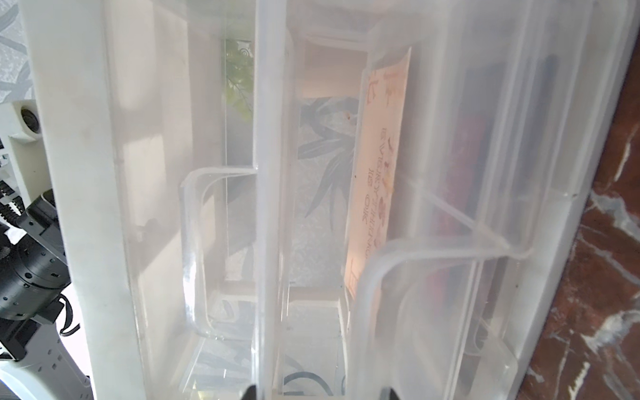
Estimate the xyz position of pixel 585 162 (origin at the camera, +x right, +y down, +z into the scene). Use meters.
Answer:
(0.115, -0.015, 0.141)

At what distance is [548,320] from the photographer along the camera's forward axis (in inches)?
6.14

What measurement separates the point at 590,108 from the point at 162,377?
254 millimetres

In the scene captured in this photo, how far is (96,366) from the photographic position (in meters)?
0.158

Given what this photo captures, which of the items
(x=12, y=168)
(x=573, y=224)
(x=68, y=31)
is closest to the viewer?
(x=68, y=31)

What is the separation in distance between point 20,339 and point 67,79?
0.347m

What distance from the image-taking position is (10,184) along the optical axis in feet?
0.921

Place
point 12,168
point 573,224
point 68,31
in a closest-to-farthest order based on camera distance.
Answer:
point 68,31 < point 573,224 < point 12,168

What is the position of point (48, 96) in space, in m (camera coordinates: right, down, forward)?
(-0.106, -0.037, 0.125)

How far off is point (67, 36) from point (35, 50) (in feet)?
0.040

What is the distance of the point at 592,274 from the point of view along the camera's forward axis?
0.136 metres

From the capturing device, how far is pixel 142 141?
15.6 centimetres

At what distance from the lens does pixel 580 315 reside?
0.139 m

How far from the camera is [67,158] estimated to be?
133mm

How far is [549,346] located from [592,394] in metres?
0.025

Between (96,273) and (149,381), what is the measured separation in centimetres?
6.6

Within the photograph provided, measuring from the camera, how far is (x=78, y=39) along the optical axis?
0.124 meters

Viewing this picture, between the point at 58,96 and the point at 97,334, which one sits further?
the point at 97,334

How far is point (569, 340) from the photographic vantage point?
0.469 ft

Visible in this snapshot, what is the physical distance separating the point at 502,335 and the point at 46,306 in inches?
16.04

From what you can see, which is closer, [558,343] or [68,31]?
[68,31]

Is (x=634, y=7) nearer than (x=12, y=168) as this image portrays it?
Yes

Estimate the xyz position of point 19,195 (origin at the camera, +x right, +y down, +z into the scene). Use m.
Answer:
(-0.268, -0.003, 0.284)
